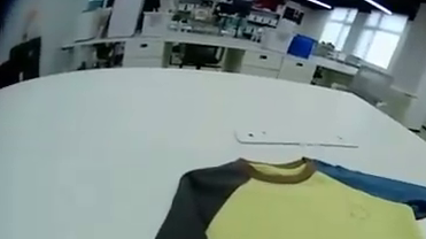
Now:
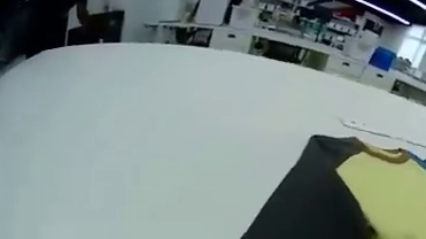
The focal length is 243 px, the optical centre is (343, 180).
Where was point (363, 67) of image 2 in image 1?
[281, 58]
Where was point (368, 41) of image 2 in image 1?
[286, 31]
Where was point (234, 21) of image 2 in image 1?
[147, 29]
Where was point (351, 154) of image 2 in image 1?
[237, 186]
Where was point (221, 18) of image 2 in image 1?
[132, 28]
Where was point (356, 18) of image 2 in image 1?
[277, 8]
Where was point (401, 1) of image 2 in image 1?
out of view
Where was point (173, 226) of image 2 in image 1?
out of view
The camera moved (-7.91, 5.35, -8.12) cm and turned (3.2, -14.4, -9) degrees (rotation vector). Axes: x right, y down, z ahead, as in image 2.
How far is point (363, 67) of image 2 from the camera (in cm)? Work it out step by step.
In image 1: (281, 58)
Lens distortion: too large to triangulate
Estimated depth ≈ 237.3 cm
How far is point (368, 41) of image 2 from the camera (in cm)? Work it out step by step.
In image 1: (286, 31)
Lens distortion: too large to triangulate
Estimated depth ≈ 234.6 cm
